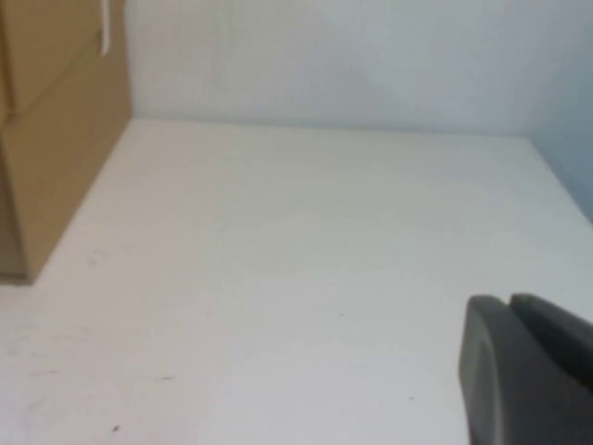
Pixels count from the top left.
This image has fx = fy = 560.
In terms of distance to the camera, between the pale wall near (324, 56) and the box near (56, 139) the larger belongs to the pale wall.
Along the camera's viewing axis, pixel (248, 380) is 393 mm out.
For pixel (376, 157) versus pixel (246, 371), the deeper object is pixel (376, 157).
